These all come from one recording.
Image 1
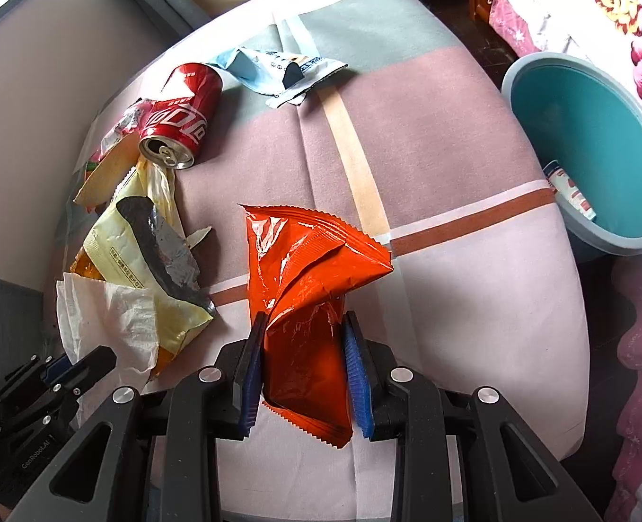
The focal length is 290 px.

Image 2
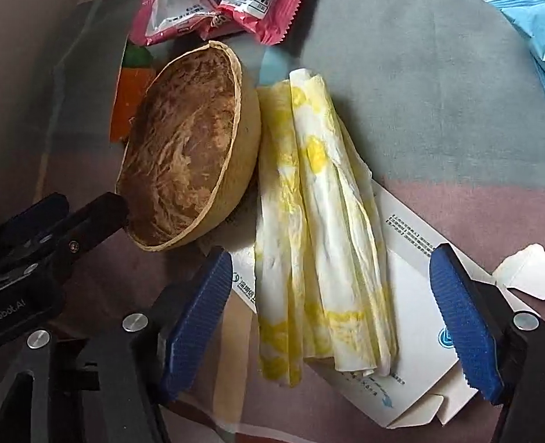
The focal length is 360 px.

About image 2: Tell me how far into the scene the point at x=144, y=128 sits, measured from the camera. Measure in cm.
19.1 centimetres
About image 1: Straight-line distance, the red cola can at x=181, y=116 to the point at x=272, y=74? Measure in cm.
8.1 centimetres
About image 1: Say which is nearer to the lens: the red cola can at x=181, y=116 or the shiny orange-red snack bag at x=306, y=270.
The shiny orange-red snack bag
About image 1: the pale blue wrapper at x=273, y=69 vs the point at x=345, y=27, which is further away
The point at x=345, y=27
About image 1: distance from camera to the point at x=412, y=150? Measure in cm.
16.7 centimetres
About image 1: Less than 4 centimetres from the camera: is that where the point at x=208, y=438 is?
No
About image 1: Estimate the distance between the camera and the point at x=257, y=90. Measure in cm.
22.6 centimetres
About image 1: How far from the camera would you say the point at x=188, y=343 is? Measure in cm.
18.9 centimetres
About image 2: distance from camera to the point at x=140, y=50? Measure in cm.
18.5 centimetres
